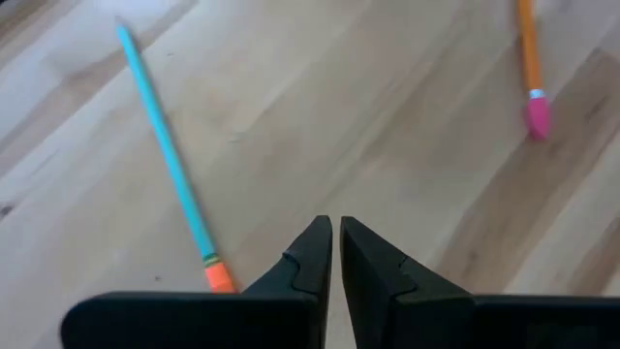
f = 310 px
Q1. Locate an orange pencil with one point. It may not be in the frame, in which case answer "null".
A1. (528, 44)

Q2. What's the depth of the teal pencil located at (166, 145) in this frame, in cm? No need to be exact. Write numbers in words. It may not be in the frame, in which case answer "null".
A2. Eighteen centimetres

